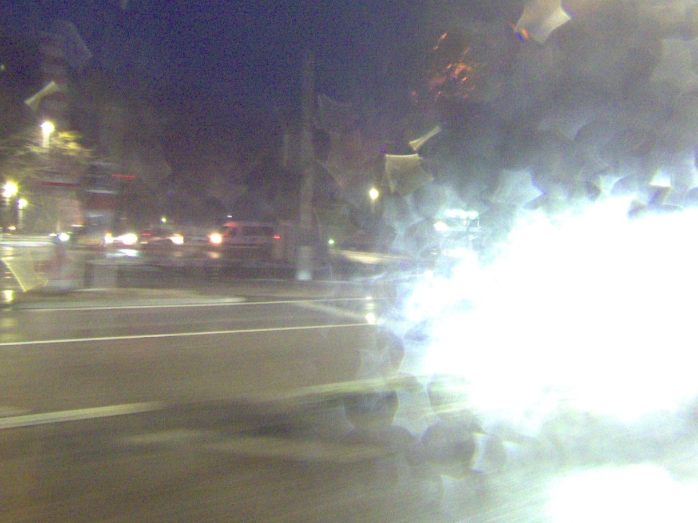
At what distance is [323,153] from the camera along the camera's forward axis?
1980 centimetres

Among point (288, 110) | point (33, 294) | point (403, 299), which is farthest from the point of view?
point (288, 110)

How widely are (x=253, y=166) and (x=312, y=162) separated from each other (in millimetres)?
40992

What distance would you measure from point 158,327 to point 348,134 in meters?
12.9

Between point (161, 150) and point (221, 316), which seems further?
point (161, 150)

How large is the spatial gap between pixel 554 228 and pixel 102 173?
72.1ft

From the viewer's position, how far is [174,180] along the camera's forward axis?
2096 inches

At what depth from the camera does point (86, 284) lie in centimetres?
1178

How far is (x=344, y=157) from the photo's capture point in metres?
19.8

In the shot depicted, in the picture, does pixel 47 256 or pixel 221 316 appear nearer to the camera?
pixel 221 316

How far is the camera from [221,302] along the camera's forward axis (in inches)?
480

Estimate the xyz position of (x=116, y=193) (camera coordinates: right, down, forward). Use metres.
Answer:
(-5.11, -1.43, 11.81)

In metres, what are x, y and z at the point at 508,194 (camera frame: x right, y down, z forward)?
(12.10, -5.03, 45.33)

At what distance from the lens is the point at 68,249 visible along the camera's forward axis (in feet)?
38.2

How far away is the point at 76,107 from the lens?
12245 mm

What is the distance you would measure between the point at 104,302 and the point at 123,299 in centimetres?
45

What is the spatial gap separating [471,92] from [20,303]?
1027cm

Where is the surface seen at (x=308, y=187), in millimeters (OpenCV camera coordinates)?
(-1479, -2526, 19922)

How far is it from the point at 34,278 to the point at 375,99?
9.39m

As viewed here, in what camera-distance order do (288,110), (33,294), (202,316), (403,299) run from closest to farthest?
(403,299) < (202,316) < (33,294) < (288,110)

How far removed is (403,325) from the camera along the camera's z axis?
5.31 metres

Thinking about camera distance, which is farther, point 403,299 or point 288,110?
point 288,110

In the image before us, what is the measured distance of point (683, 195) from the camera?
207ft
